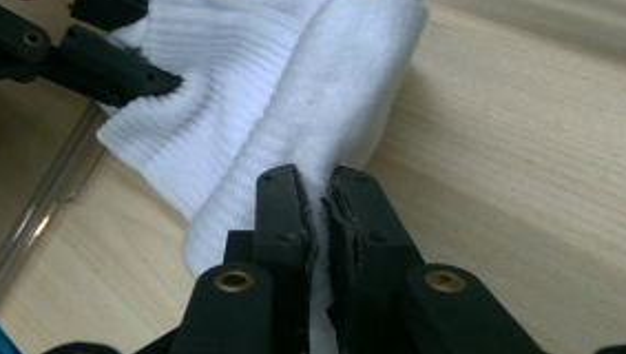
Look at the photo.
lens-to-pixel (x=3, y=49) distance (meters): 0.131
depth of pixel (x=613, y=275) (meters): 0.128
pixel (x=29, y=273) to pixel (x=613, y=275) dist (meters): 0.200
